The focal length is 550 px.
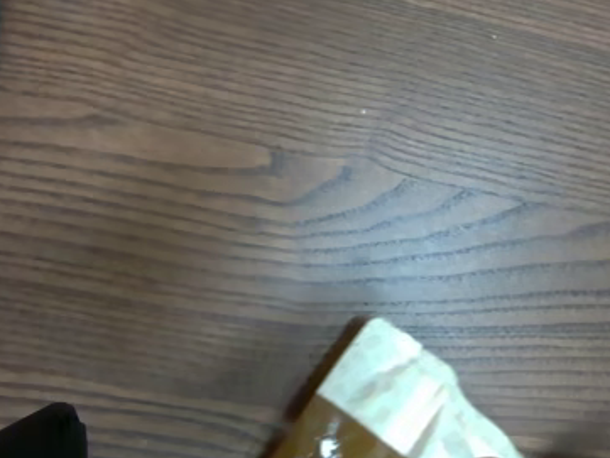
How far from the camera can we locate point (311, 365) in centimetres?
26.5

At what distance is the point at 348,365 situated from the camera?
0.241 m

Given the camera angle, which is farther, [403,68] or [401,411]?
[403,68]

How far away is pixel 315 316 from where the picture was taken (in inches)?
10.49

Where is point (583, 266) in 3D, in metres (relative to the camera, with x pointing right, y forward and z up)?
(0.146, 0.274, -0.019)

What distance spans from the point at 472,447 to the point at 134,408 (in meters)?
0.157

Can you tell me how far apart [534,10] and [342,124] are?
4.79 inches

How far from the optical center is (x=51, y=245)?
0.264 metres

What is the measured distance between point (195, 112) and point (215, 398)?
136 mm

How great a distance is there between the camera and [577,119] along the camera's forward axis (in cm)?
27.9

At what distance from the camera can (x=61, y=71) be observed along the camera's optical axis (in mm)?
270

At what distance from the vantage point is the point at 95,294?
263 millimetres

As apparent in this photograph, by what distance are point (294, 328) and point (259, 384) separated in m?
0.031

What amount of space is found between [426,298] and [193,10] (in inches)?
7.11

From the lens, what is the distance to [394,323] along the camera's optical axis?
0.877 ft

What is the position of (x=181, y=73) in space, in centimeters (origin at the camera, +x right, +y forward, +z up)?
(-5.8, 27.2, 7.4)

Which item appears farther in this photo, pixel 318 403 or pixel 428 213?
pixel 428 213

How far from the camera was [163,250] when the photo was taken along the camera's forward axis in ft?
0.872

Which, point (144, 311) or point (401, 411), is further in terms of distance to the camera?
point (144, 311)

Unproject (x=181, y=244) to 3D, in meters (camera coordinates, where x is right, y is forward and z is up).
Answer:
(-0.057, 0.267, -0.007)

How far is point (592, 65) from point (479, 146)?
7.9cm
